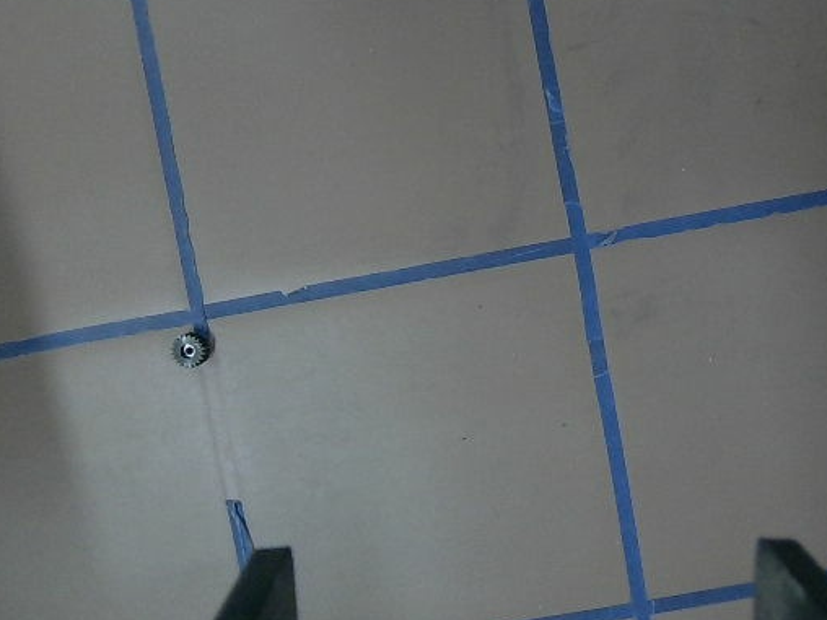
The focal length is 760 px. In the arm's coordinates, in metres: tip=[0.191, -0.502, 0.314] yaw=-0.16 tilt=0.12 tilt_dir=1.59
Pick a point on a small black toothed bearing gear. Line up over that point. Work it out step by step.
Small black toothed bearing gear: at (191, 349)
Spot straight below the gripper: (496, 380)
Error right in the picture ≈ -0.193 m
Error up in the picture ≈ 0.025 m
Picture right, in the arm's axes = (cos(yaw), sin(yaw)) = (cos(-0.16), sin(-0.16)) = (0.987, -0.159)
Picture up, in the arm's axes = (-sin(yaw), cos(yaw)) = (0.159, 0.987)
Move = error right × picture right + error up × picture up = -0.193 × (0.987, -0.159) + 0.025 × (0.159, 0.987) = (-0.187, 0.055) m
Goal = tip + move = (0.191, -0.502) + (-0.187, 0.055) = (0.004, -0.447) m
Length of the move = √((-0.187)² + 0.055²) = 0.195 m
Lined up before the move (within 0.02 m)? 0.195 ≥ 0.02, so no
